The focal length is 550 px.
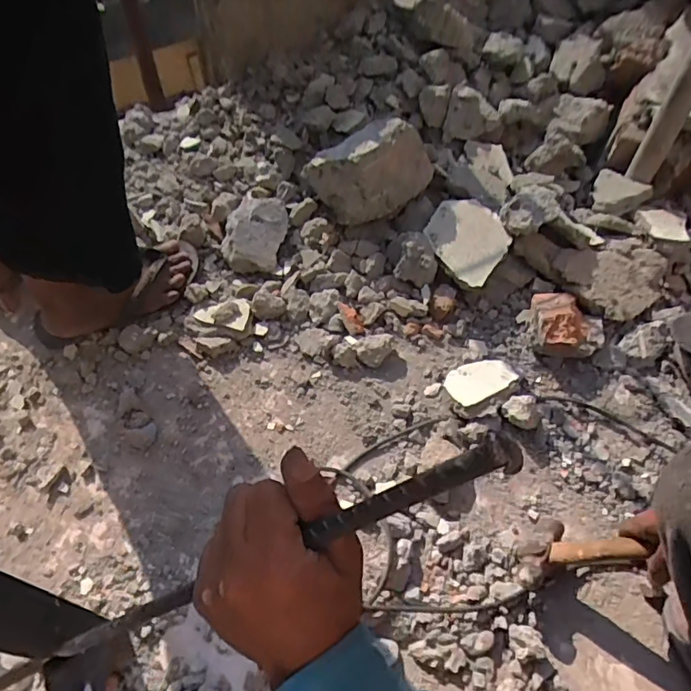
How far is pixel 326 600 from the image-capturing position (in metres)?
0.267

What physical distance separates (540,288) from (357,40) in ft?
1.986

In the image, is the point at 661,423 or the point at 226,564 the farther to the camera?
the point at 661,423

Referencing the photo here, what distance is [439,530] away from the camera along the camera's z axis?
0.679 metres

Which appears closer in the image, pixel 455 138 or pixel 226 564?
pixel 226 564

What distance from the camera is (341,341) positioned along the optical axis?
81.8cm

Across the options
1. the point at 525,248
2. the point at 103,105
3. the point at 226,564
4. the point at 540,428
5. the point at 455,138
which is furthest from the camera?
the point at 455,138

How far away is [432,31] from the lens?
3.391ft

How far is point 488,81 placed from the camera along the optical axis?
3.422 feet

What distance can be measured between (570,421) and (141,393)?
607mm

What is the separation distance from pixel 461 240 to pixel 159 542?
2.001 ft

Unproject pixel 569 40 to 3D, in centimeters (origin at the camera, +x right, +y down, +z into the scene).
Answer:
(45.4, -61.6, 111.5)

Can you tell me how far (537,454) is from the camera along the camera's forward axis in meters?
0.745

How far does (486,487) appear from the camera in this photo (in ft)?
2.345

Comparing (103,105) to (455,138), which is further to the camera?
(455,138)

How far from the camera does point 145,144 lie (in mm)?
1079

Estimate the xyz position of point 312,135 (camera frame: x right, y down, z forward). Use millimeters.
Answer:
(-60, -385, 1014)

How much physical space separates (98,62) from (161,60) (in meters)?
1.801

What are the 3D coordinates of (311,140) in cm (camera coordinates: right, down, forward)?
(-6.3, -37.9, 101.6)

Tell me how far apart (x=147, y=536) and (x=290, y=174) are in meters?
0.643

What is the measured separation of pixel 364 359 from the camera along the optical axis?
814 mm

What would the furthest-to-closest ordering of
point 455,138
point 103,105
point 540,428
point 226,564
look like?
point 455,138, point 540,428, point 103,105, point 226,564

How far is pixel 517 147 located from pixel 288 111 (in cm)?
43.6
